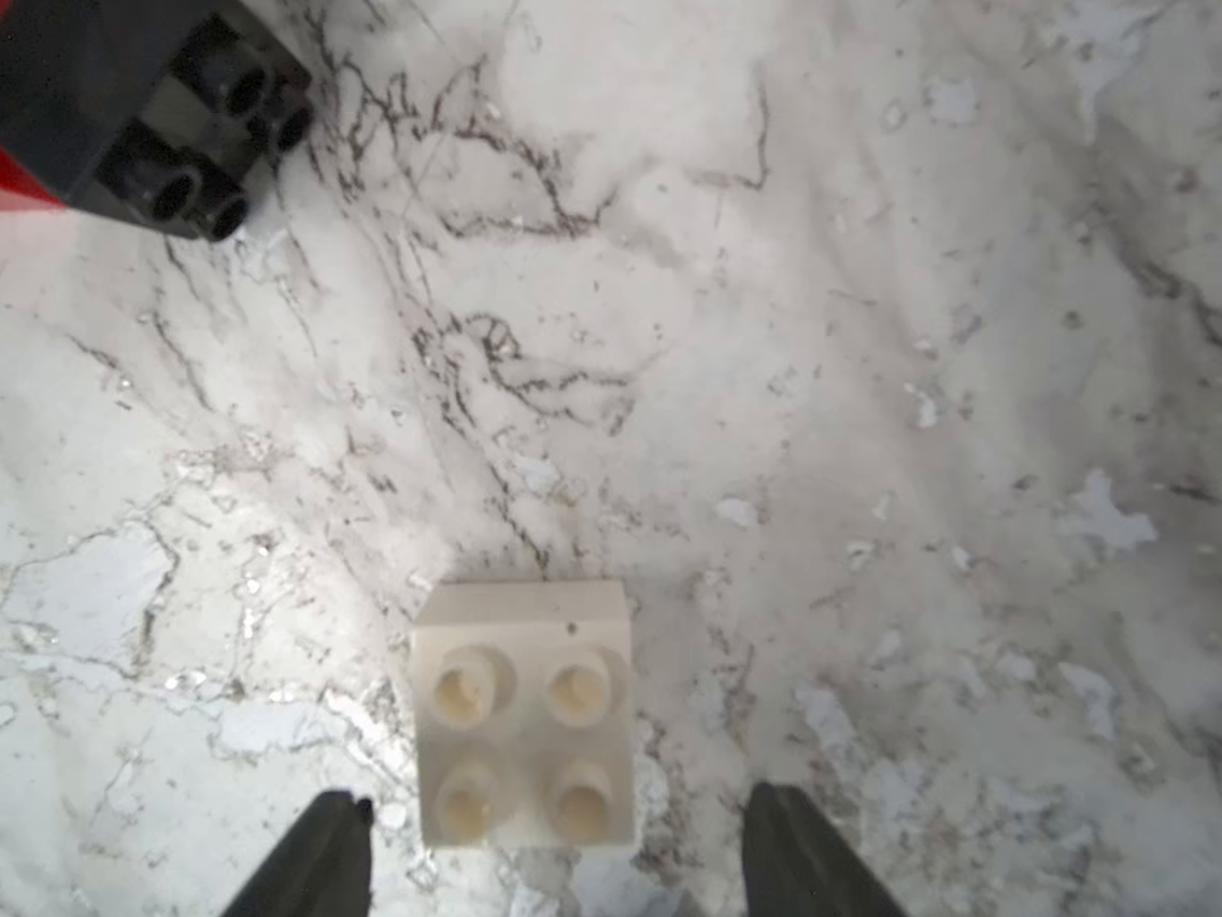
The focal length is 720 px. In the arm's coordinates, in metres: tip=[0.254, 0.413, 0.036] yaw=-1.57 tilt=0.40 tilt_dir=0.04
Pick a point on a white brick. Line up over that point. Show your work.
White brick: at (522, 714)
Spot straight below the gripper: (545, 748)
Error right in the picture ≈ -0.003 m
Error up in the picture ≈ 0.005 m
Picture right, in the arm's axes = (cos(yaw), sin(yaw)) = (cos(-1.57), sin(-1.57)) = (0.001, -1.000)
Picture up, in the arm's axes = (-sin(yaw), cos(yaw)) = (1.000, 0.001)
Move = error right × picture right + error up × picture up = -0.003 × (0.001, -1.000) + 0.005 × (1.000, 0.001) = (0.005, 0.003) m
New position = tip + move = (0.254, 0.413) + (0.005, 0.003) = (0.259, 0.416) m
Distance to move = √(0.005² + 0.003²) = 0.006 m
Lined up before moving (within 0.02 m)? 0.006 < 0.02, so yes
